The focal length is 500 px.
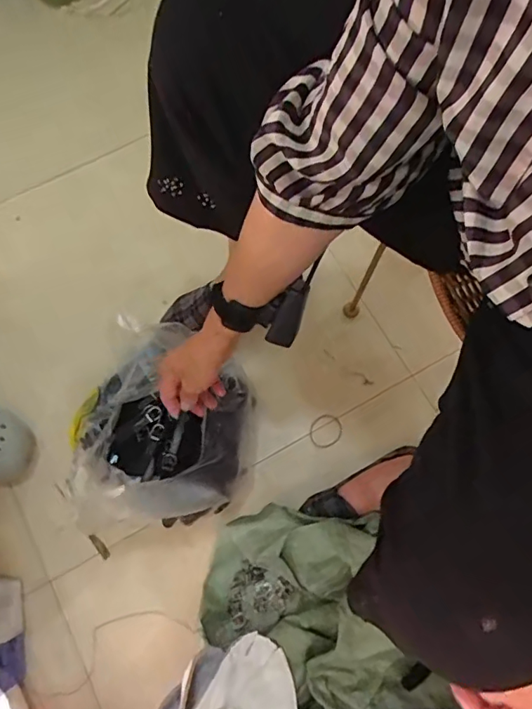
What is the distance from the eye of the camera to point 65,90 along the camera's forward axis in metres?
1.00

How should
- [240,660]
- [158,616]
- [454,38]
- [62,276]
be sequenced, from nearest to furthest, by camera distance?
1. [454,38]
2. [240,660]
3. [158,616]
4. [62,276]

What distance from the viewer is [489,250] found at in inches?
12.13

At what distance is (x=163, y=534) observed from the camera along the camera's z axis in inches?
28.39

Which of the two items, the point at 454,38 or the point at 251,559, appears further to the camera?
the point at 251,559

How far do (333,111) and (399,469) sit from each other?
47.3cm

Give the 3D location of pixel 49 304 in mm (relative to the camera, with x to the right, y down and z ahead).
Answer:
(-389, -90, 905)

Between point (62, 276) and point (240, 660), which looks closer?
point (240, 660)

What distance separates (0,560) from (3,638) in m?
0.10

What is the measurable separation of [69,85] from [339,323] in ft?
2.36

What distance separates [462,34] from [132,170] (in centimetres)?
70.0

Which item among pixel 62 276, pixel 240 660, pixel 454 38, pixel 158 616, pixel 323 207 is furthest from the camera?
pixel 62 276

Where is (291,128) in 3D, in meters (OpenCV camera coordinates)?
(0.020, -0.173, 0.384)

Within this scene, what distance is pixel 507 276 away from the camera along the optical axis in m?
0.29

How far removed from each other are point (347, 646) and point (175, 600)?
24.3cm

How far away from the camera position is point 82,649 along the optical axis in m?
0.68

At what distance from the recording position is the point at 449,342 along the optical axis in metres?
0.78

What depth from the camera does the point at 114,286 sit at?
0.91 metres

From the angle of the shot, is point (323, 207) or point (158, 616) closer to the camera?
point (323, 207)

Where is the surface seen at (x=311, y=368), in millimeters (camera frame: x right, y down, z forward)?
(72, 22, 784)

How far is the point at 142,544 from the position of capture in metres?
0.72

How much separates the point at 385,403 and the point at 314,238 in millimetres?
386

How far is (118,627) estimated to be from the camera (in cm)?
69.1
